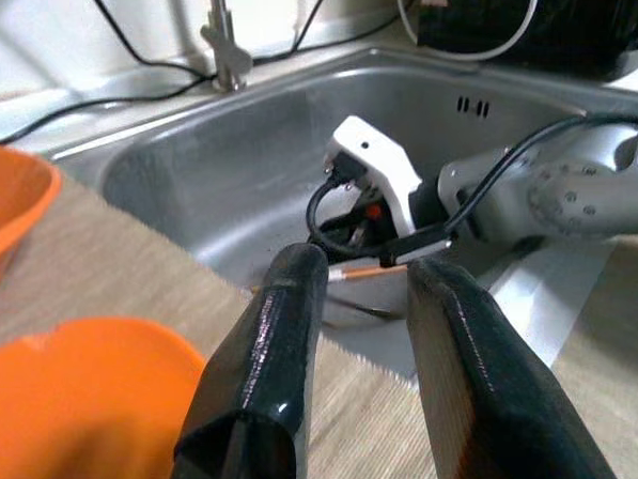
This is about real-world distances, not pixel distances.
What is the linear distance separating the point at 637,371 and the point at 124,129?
0.452m

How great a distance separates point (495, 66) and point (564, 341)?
18.55 inches

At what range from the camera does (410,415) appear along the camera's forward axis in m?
0.172

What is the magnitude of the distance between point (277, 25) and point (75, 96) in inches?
11.71

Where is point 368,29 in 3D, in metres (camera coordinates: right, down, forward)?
(0.083, -0.354, 0.720)

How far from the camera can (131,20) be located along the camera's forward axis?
474mm

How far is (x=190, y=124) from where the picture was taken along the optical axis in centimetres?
46.2

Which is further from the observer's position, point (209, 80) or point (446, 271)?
point (209, 80)

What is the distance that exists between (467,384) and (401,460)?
0.116 metres

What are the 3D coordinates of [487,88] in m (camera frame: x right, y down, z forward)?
(0.211, -0.189, 0.533)

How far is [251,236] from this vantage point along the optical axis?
1.828 ft

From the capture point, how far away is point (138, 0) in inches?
18.54

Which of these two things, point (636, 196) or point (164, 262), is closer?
point (636, 196)

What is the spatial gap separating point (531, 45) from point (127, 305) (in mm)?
561

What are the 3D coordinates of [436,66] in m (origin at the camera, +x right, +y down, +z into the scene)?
(0.161, -0.236, 0.584)

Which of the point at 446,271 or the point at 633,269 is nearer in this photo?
the point at 446,271

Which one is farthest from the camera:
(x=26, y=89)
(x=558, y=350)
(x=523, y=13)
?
(x=523, y=13)

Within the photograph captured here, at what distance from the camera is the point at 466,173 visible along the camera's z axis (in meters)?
0.281

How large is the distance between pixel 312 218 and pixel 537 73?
1.404 feet

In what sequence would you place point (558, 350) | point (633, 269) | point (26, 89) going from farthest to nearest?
point (26, 89) > point (633, 269) > point (558, 350)

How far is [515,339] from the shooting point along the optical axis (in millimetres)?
68

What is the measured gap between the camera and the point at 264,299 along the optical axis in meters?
0.074

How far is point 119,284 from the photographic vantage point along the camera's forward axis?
24.6cm
